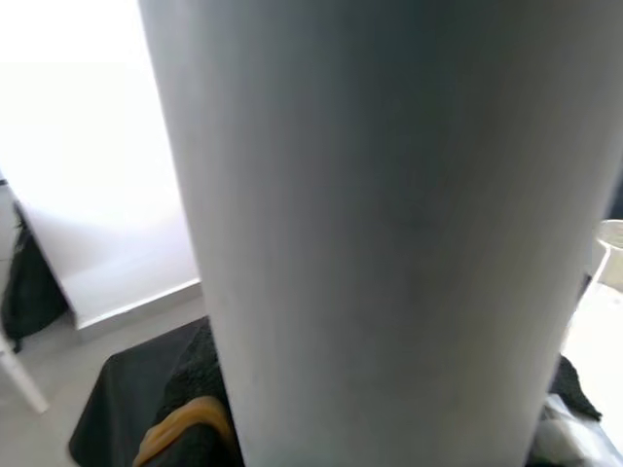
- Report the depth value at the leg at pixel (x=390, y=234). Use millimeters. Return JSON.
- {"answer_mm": 48}
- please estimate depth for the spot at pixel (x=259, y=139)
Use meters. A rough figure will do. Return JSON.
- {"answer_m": 0.05}
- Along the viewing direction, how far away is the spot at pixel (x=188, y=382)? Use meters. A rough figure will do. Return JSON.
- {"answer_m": 0.07}
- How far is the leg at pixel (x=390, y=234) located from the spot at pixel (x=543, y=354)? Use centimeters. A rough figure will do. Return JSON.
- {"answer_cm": 4}
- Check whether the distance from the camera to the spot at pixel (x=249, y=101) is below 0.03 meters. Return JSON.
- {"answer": false}
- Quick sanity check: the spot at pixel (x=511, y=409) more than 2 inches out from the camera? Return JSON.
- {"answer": true}
